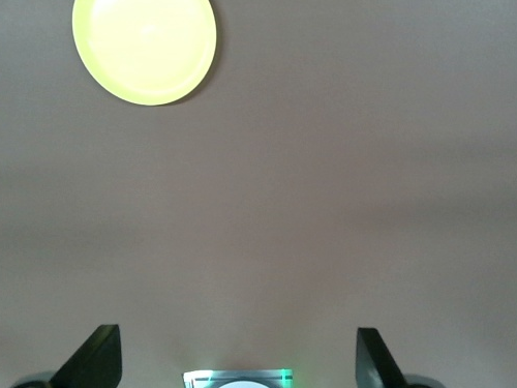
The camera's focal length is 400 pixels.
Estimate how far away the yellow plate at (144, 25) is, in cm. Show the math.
Physical size: about 18.5 cm
Edge pixels: (72, 28), (215, 28)
Size in pixels = 215 - 72 = 143 px
Depth = focal length * physical size / size in pixels = 400 * 18.5 / 143 = 51.7 cm
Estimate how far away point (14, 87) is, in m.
0.551
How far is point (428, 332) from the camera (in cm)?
67.6
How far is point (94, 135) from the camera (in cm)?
57.3
